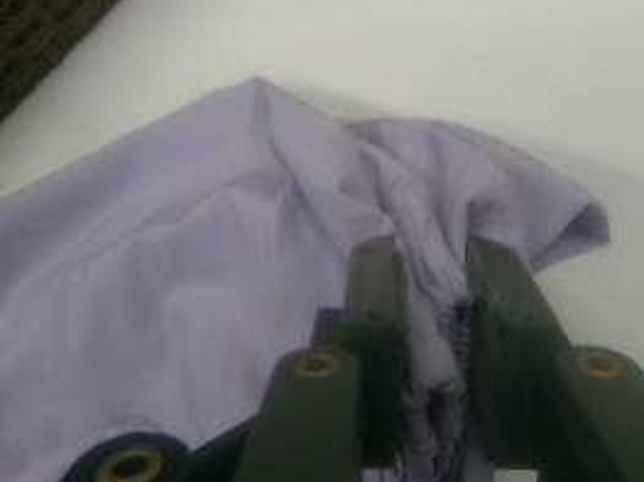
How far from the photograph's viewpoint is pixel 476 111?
0.21 metres

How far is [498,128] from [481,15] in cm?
5.9

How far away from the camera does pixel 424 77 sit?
0.23 m

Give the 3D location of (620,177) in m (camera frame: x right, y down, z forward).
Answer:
(0.107, -0.023, 0.179)

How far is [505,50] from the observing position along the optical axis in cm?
21.6

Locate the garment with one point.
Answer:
(170, 316)

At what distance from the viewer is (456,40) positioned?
0.23 m

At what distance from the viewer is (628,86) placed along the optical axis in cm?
19.1

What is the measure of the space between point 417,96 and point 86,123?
0.571 ft

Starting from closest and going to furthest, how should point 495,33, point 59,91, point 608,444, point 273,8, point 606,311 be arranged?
1. point 608,444
2. point 606,311
3. point 495,33
4. point 273,8
5. point 59,91

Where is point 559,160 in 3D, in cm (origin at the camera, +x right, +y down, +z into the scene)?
(8.9, -3.0, 19.0)

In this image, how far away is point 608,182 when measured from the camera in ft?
0.59

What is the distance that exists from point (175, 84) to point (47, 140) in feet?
0.25

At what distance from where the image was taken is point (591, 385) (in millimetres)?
60

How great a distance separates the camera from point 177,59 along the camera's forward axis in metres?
0.28

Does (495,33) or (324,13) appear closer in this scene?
(495,33)

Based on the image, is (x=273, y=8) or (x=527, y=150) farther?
(x=273, y=8)

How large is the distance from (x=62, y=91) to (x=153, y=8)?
0.07 m
